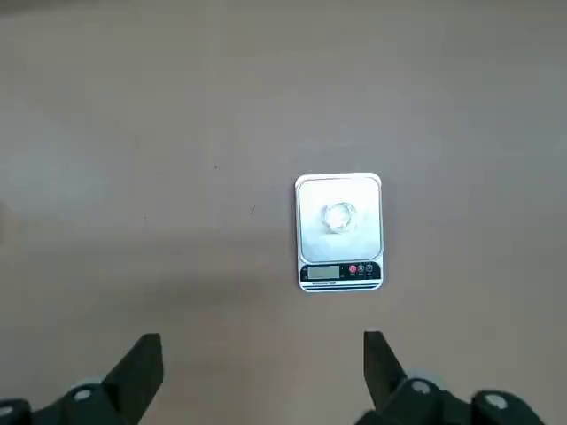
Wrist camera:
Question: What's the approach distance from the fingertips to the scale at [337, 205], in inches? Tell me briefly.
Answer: Roughly 16.6 in ahead of the tips.

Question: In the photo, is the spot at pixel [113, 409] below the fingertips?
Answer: Yes.

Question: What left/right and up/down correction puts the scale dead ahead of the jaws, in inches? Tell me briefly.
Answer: Roughly 3.8 in right and 0.8 in up.

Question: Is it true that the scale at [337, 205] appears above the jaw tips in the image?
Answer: Yes.

